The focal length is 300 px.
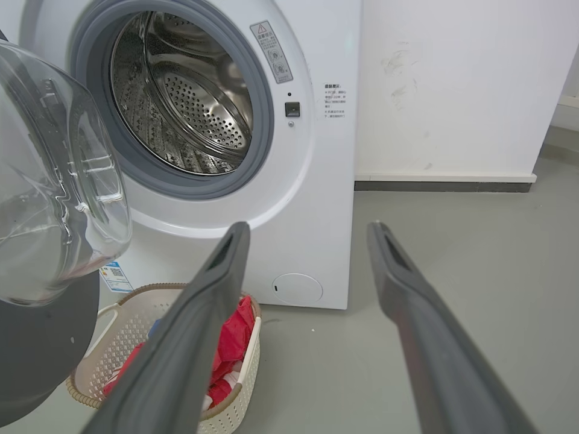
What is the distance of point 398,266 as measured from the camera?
0.289 feet

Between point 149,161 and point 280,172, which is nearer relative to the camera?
point 280,172

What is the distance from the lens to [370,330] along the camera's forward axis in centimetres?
66.5

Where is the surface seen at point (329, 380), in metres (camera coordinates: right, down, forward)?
(0.078, 0.322, 0.585)

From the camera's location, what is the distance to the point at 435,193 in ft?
3.606

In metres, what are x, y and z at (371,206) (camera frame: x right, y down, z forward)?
(0.295, -0.039, 1.062)

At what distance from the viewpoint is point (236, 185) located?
21.52 inches

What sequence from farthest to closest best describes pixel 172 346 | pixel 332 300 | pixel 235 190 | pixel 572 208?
1. pixel 572 208
2. pixel 332 300
3. pixel 235 190
4. pixel 172 346

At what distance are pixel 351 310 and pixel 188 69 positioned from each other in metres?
0.753

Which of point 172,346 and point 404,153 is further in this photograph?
point 404,153

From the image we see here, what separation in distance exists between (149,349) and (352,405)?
1.939 feet

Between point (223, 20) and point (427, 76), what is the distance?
744mm

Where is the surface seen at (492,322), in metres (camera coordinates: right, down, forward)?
(0.459, 0.240, 0.649)

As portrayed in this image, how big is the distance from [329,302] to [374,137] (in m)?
0.637

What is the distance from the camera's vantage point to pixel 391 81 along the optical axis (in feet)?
3.052

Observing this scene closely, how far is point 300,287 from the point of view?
2.157 ft

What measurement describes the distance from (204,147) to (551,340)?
969mm

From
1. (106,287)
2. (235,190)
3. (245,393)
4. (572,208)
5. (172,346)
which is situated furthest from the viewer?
(572,208)

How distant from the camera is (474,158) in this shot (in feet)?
3.332

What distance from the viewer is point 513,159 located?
3.274 feet

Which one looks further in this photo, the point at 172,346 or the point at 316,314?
the point at 316,314

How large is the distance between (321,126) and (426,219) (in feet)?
2.262

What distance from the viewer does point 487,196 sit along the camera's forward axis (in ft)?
3.442
